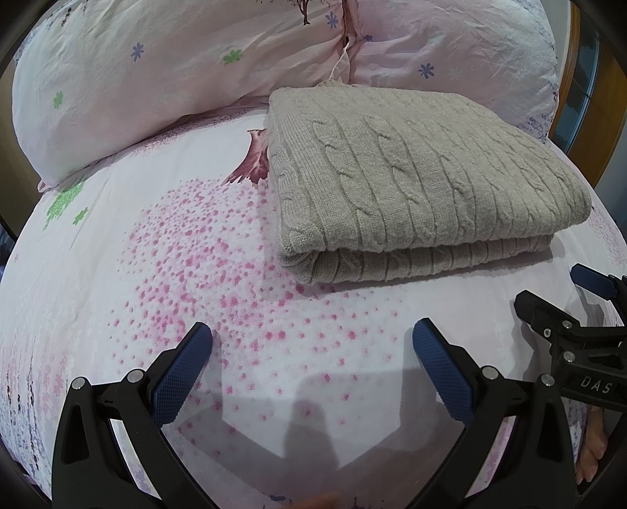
Now find how far the pink flowered bed sheet @ 176,255 is from the surface at 254,248. I need it in cm. If it isn't there, say "null".
5.5 cm

